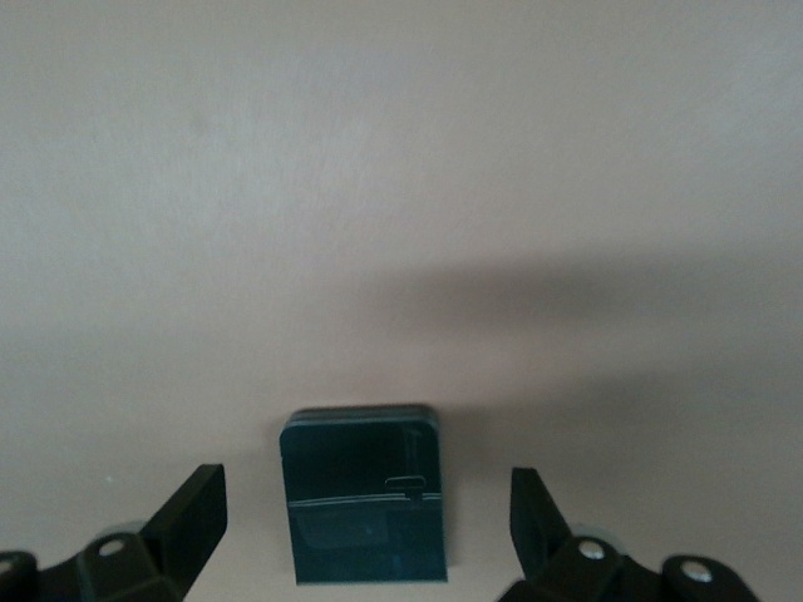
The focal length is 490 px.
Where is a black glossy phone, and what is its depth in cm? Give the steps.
Pixel: (365, 496)
Endpoints: (286, 500), (442, 492)
Apparent size = √((442 − 286)² + (500 − 492)²) = 156 px
Physical size ≈ 7.0 cm
Distance from the camera = focal length × physical size / apparent size = 490 × 7.0 / 156 = 22.0 cm
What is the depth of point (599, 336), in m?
0.216
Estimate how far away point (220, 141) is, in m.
0.211
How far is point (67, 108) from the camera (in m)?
0.212
